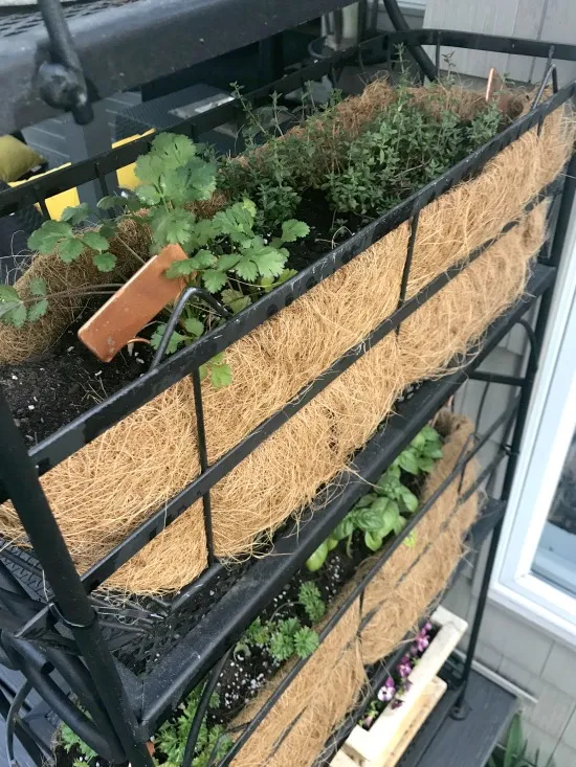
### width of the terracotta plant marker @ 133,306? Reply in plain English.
3.3cm

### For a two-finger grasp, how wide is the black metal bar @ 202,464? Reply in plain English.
My estimate is 0.6cm.

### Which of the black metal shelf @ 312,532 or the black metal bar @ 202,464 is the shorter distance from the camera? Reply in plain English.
It looks like the black metal bar is nearer.

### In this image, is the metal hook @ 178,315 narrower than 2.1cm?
No

